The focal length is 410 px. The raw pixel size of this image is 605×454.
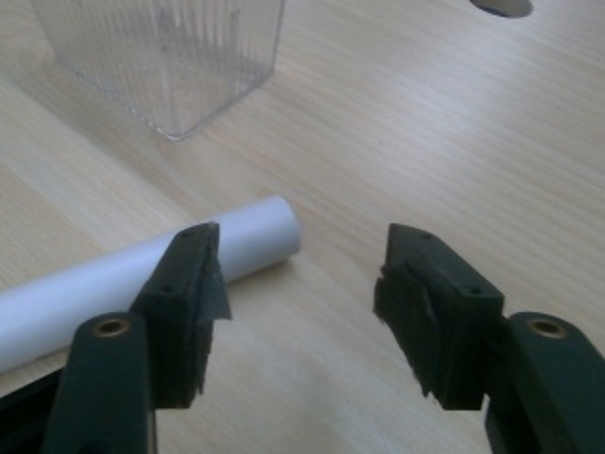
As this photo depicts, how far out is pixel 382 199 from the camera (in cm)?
19.4

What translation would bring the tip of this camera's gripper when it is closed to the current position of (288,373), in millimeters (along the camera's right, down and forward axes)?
(-3, 45, 32)

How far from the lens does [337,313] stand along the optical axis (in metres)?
0.160

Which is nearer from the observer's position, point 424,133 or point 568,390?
point 568,390

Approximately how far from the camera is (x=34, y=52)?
214mm

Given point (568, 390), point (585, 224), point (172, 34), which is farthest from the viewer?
point (585, 224)

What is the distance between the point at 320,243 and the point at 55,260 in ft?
0.350

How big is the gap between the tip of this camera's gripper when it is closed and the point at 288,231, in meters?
0.043

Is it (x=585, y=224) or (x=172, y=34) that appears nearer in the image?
(x=172, y=34)

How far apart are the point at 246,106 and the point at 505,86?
0.516ft

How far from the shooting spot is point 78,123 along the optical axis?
19.1cm

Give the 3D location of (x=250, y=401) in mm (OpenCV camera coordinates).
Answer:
(-18, 59, 137)

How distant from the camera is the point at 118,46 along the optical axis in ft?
0.541

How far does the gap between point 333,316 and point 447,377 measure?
8.4 cm

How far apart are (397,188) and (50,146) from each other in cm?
16.4

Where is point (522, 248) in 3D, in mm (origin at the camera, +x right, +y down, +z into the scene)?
(97, 10, 191)

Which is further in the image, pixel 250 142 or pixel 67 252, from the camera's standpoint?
pixel 250 142

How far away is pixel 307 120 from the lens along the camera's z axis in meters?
0.216

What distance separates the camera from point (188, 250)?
8.4 cm

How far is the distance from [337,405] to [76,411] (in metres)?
0.109

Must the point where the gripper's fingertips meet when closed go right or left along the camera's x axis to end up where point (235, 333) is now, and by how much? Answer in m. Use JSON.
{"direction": "left", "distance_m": 0.023}

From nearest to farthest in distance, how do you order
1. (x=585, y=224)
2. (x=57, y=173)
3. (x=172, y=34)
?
(x=172, y=34) < (x=57, y=173) < (x=585, y=224)

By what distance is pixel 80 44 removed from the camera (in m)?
0.184

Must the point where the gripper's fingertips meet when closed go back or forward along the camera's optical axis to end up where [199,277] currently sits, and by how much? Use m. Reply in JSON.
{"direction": "back", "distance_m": 0.036}

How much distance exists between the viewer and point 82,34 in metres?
0.176

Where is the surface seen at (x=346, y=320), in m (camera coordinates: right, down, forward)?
(0.017, 0.036, 0.159)

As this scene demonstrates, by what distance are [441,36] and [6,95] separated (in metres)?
0.260
